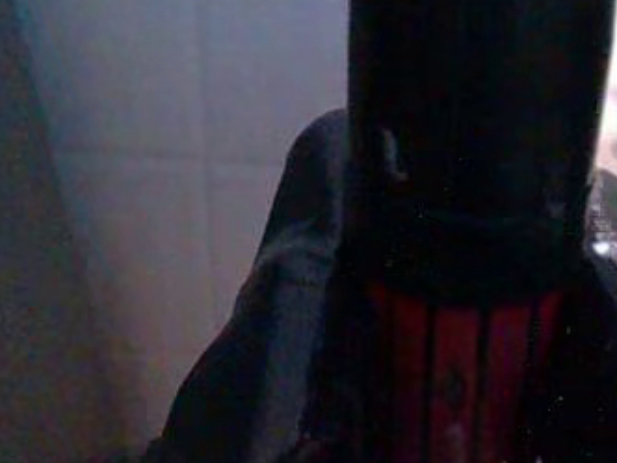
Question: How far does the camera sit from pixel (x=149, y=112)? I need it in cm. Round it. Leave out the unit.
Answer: 56

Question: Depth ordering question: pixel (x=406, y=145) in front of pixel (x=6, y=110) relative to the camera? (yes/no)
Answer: yes

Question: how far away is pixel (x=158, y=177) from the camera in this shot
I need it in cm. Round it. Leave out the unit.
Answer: 60

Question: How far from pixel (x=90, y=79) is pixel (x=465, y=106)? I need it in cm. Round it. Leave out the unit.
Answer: 52

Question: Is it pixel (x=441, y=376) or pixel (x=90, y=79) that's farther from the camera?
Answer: pixel (x=90, y=79)

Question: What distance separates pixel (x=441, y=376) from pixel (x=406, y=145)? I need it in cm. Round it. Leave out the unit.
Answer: 2

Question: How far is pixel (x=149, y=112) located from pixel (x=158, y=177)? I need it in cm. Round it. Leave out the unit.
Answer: 6

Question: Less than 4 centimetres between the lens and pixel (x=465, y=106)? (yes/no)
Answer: no

